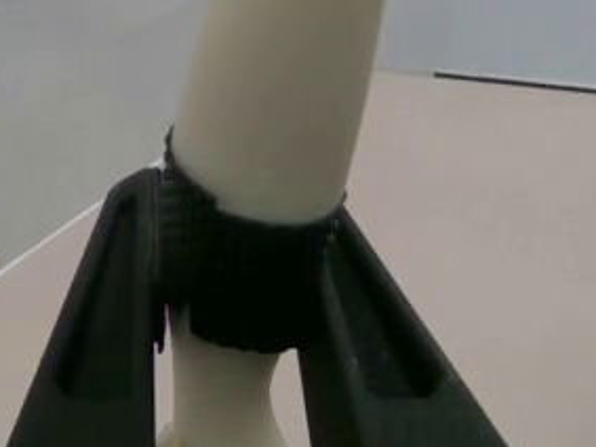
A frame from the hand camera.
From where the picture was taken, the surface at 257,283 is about 0.091 metres away.
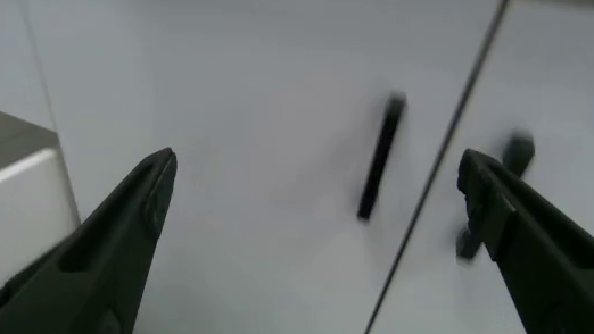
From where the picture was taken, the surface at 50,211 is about 0.442 metres away.
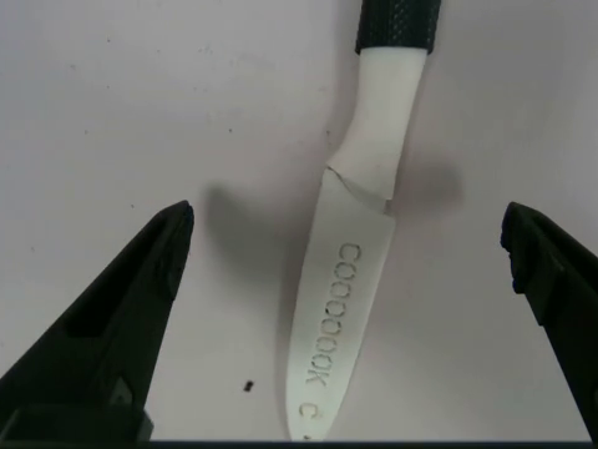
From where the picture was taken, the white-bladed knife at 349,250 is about 0.145 metres away.
